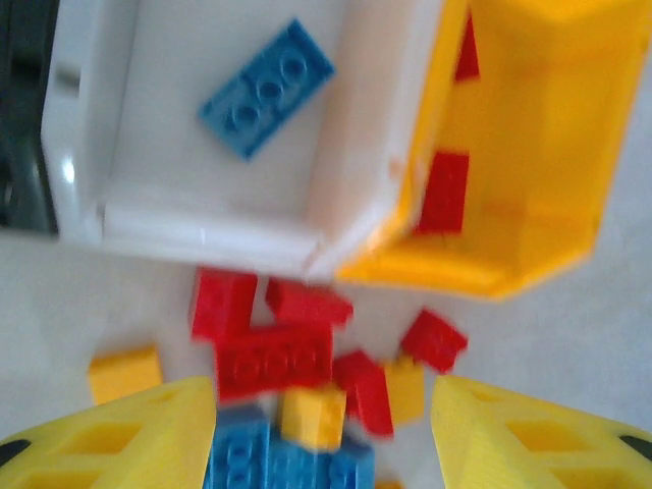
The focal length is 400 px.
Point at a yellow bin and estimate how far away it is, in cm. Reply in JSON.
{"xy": [550, 133], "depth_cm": 22.6}
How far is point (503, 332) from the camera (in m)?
0.301
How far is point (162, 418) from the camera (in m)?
0.069
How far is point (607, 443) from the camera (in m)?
0.060
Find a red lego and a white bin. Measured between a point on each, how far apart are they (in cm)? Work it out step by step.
Red lego: pixel (446, 192), depth ~ 23.0 cm
White bin: pixel (204, 230), depth ~ 16.9 cm
Offset across the image ~ 12.4 cm
Depth offset = 23.0 - 16.9 = 6.1 cm
Total distance = sqrt(offset across the image**2 + depth offset**2) = sqrt(12.4**2 + 6.1**2) = 13.8 cm
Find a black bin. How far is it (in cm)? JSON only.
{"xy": [17, 122], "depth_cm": 11.2}
